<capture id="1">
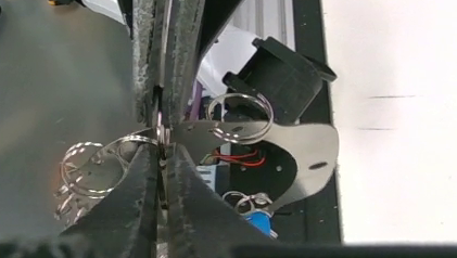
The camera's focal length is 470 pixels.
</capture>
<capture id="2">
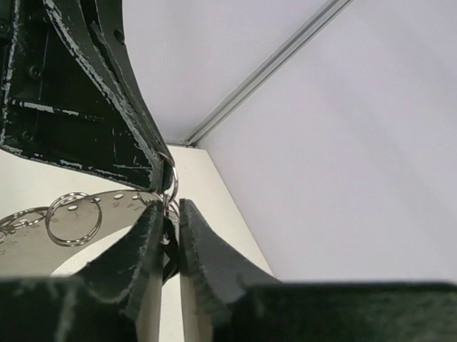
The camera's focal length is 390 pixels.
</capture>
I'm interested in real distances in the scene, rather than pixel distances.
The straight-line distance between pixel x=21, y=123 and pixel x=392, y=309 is 180 mm.
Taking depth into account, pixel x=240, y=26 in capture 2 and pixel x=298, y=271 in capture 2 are 577 mm apart.
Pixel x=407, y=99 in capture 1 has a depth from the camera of 567 mm.
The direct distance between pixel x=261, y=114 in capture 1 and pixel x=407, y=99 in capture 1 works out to 217 mm.
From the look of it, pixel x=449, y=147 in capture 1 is 540 mm from the camera.
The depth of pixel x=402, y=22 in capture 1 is 612 mm.
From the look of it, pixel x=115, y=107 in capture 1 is 594 mm from the camera.
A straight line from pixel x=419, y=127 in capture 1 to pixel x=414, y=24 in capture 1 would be 141 mm long.
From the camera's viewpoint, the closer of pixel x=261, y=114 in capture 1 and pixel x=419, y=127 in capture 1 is pixel x=261, y=114 in capture 1.
